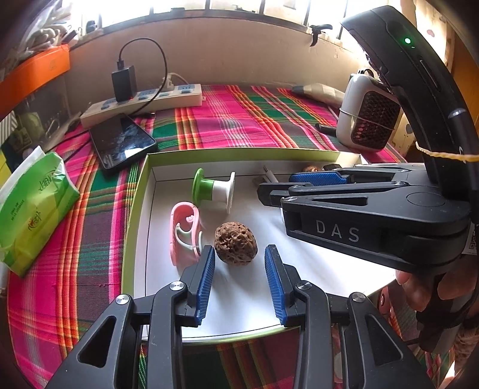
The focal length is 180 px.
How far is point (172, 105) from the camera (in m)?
0.284
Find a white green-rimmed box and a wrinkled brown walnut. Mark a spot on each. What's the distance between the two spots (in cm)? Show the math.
White green-rimmed box: pixel (141, 191), depth ≈ 12.8 cm
Wrinkled brown walnut: pixel (236, 243), depth ≈ 11.5 cm
Difference in the image plane ≈ 8.1 cm
Depth difference = 12.8 − 11.5 = 1.3 cm
Total distance = √(difference in the image plane² + depth difference²) = √(8.1² + 1.3²) = 8.2 cm
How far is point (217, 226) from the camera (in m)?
0.150
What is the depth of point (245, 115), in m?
0.291
